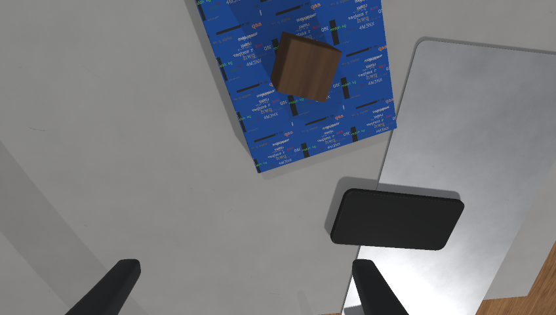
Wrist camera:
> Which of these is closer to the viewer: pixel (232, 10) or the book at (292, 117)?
Going with pixel (232, 10).
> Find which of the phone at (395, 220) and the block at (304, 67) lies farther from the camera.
The farther one is the phone.
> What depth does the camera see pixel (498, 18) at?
13 inches or so.
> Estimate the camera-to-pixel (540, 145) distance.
It's 16 inches away.
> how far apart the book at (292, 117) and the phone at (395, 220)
The distance is about 8 inches.
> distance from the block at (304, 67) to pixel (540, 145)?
It comes to 13 inches.
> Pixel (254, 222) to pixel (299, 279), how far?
Close to 4 inches.
